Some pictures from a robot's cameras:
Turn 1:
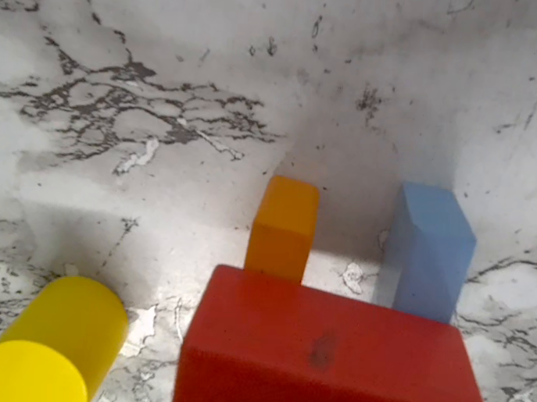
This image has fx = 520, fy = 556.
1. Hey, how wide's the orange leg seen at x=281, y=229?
0.014 metres
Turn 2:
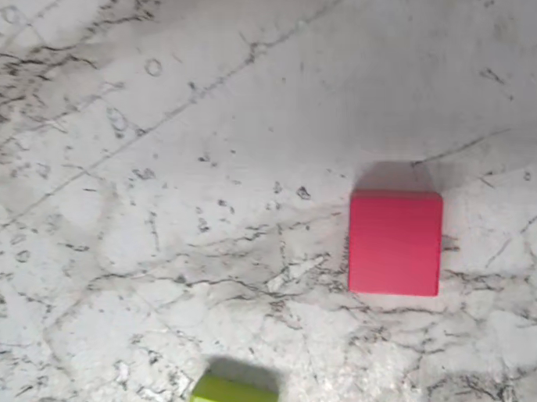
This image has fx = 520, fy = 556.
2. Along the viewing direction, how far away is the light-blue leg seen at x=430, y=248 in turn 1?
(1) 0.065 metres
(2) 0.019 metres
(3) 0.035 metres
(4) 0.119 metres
(4)
